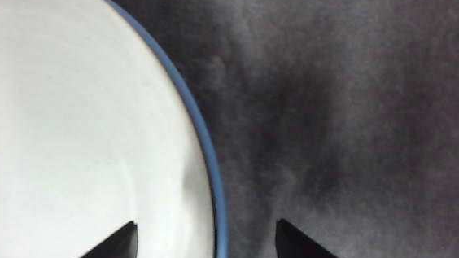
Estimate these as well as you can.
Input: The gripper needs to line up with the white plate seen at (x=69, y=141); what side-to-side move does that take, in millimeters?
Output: Best guess: 61 millimeters left.
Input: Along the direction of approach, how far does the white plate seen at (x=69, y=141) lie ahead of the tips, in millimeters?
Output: 50 millimeters or so.
